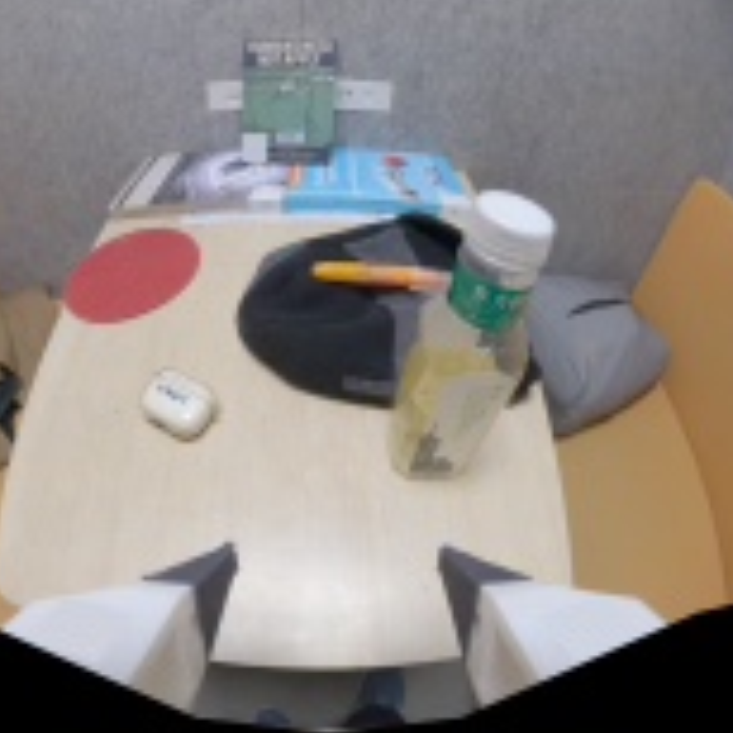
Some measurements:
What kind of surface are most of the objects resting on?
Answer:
Most of the objects are resting on a light wooden tabletop.
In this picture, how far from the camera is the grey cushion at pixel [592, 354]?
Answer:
24.4 inches from the camera.
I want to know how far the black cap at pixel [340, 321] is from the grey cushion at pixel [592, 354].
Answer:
Roughly 19.4 inches in a straight line.
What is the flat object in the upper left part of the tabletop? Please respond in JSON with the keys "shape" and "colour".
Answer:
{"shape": "round disc", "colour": "red"}
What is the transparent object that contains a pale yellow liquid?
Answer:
It is a plastic bottle.
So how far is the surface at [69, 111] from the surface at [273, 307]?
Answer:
Somewhere around 23.2 inches.
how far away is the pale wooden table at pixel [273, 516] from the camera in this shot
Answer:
It's roughly 10.3 inches from the lens.
